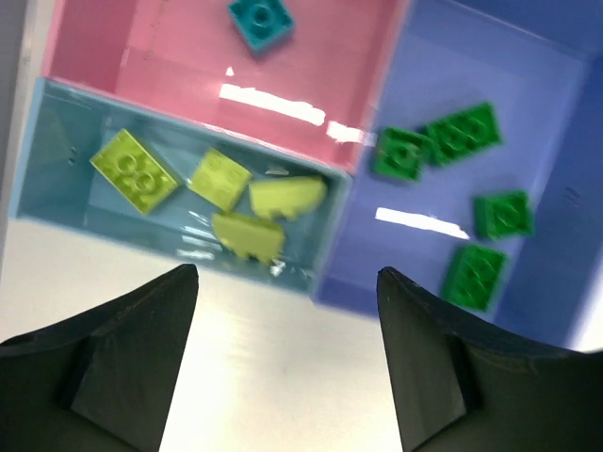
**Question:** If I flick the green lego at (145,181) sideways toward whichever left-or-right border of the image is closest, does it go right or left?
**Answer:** left

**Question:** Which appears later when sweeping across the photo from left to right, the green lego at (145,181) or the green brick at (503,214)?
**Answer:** the green brick

